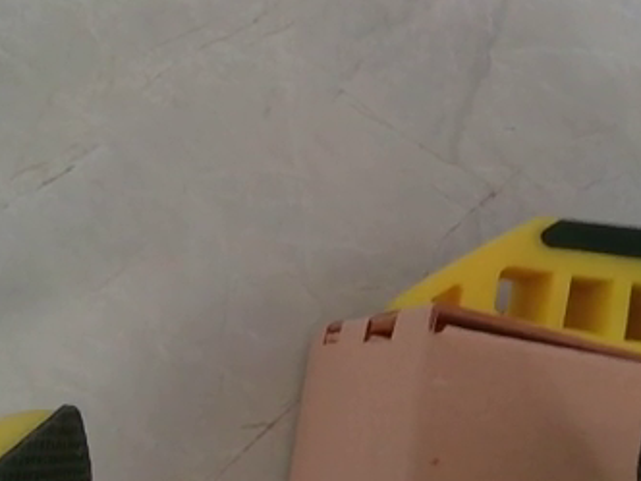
The distance from the camera to the spot at (329, 203) is 209 mm.
The camera is separated from the spot at (572, 151) by 248 mm.
The distance from the spot at (468, 242) to the spot at (607, 147) is 70 mm.
The spot at (499, 26) appears at a camera distance of 241 mm.
